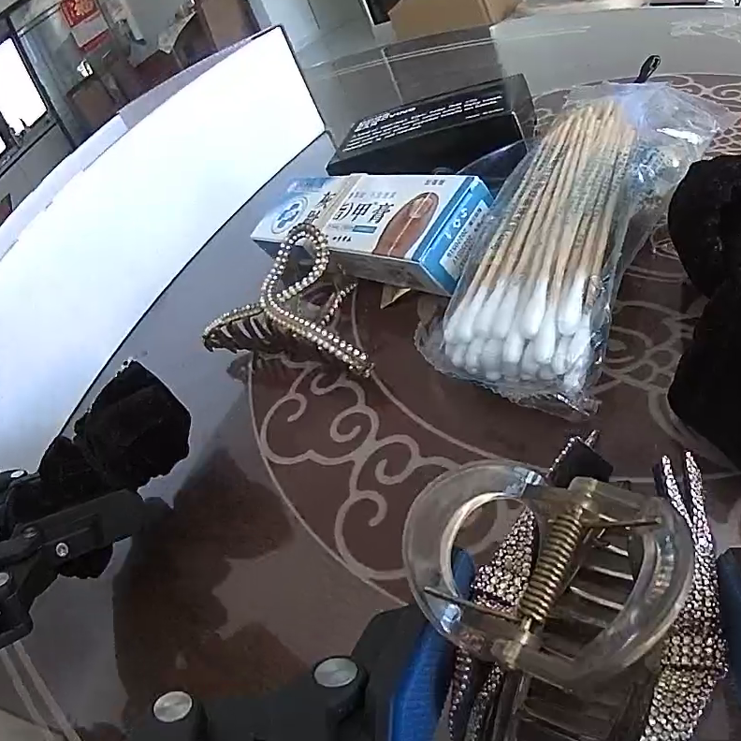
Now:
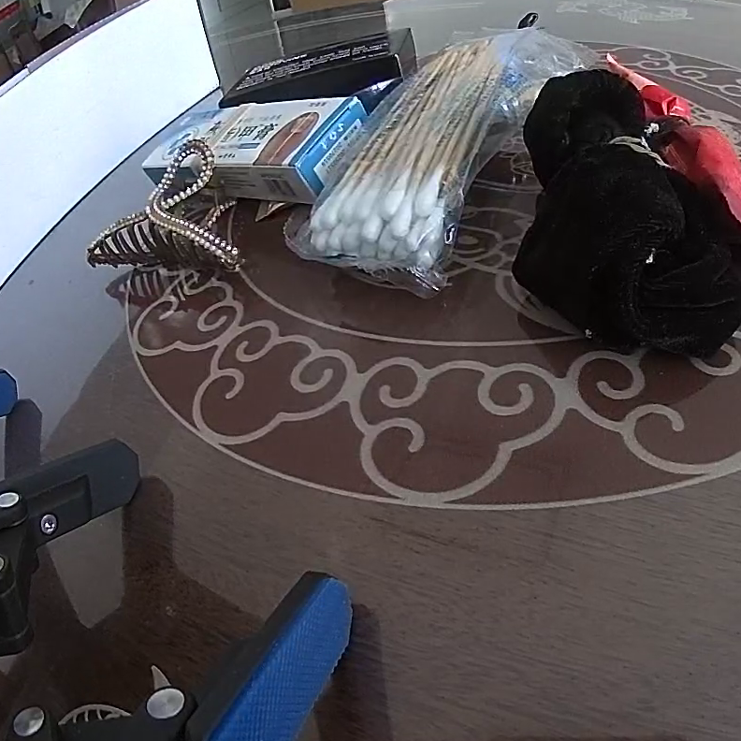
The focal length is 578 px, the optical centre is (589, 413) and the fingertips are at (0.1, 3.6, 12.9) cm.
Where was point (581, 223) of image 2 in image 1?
out of view
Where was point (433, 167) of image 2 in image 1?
[573, 273]
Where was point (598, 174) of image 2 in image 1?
out of view
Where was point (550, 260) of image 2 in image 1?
[715, 411]
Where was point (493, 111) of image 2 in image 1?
[630, 197]
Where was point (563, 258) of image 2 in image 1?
[730, 416]
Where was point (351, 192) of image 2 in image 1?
[485, 300]
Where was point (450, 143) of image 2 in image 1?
[588, 242]
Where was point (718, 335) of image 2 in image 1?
out of view
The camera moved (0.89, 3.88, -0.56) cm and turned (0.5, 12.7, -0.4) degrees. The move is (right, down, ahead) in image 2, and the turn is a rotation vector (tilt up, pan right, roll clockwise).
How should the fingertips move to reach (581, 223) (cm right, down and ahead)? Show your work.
Match in image 1: out of view, so can't triangulate
Estimated depth ≈ 14.1 cm
Right of the camera ≈ -0.2 cm
Down from the camera ≈ -4.8 cm
Offset = (right, down, depth) - fingertips = (-0.2, -4.8, 14.1) - (0.1, 3.6, 12.9) = (-0.3, -8.4, 1.2) cm
Would the fingertips close on that exact spot? no
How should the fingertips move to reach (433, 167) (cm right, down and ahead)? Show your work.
Match in image 1: (573, 273)
Lens distortion: too large to triangulate
Estimated depth ≈ 16.7 cm
Right of the camera ≈ -5.0 cm
Down from the camera ≈ -7.8 cm
Offset = (right, down, depth) - fingertips = (-5.0, -7.8, 16.7) - (0.1, 3.6, 12.9) = (-5.1, -11.4, 3.8) cm
Would the fingertips close on that exact spot? no
